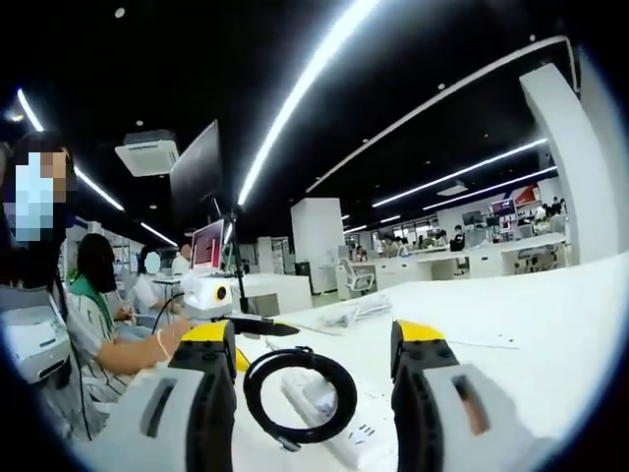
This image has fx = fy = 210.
The spot at (264, 129) and the spot at (398, 222): which of them is farther from the lens?
The spot at (398, 222)
Let me know whether the spot at (449, 233) is farther from the camera than 790 cm.
No
Estimate how far from the lens the spot at (301, 388) is.
22 cm
Can you tell how far the spot at (209, 305) is from the camera?
28 cm
Which is at less depth: the spot at (252, 120) or the spot at (227, 77)?
The spot at (227, 77)
Straight-line distance, the spot at (301, 388) to the spot at (209, 305)?
18 cm
